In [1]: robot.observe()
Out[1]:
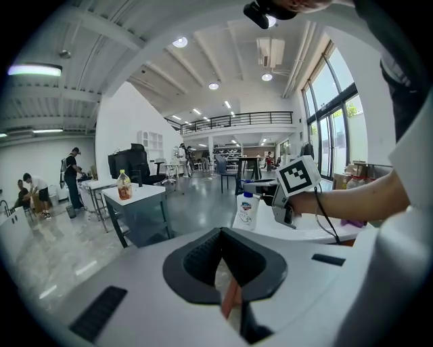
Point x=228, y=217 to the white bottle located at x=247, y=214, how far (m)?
1.05 m
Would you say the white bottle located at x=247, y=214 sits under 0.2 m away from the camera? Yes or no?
no
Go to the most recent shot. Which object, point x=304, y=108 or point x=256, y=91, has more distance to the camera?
point x=256, y=91
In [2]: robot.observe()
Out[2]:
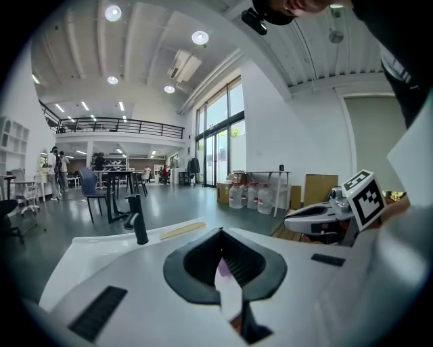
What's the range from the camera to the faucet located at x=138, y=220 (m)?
0.27 m
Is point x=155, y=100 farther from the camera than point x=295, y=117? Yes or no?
yes
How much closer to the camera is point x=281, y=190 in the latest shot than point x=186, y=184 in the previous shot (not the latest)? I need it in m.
1.54 m
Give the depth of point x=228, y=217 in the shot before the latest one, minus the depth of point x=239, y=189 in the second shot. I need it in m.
-0.78 m
